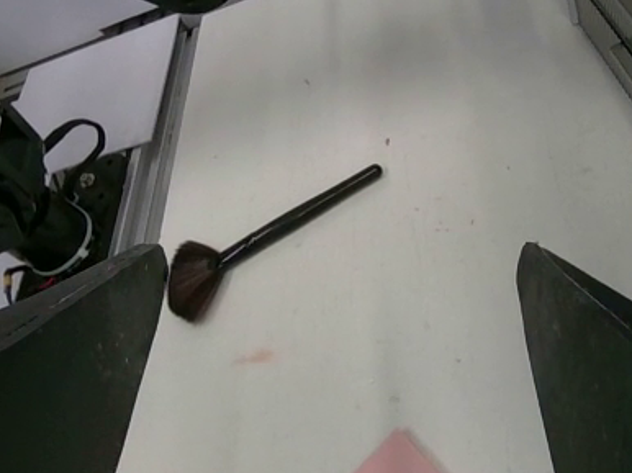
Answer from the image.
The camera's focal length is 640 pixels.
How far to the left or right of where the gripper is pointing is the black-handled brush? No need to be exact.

left by 0.12 m

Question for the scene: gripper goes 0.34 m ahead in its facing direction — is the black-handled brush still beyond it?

no

